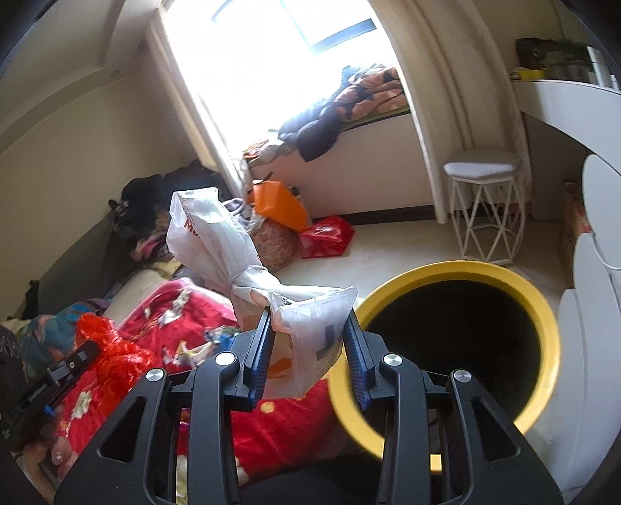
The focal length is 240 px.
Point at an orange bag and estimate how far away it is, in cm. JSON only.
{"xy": [274, 202], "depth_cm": 148.5}
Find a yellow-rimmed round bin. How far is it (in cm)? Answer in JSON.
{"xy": [475, 316], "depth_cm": 27.9}
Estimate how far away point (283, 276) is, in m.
1.518
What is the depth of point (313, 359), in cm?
10.1
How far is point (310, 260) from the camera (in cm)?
155.0
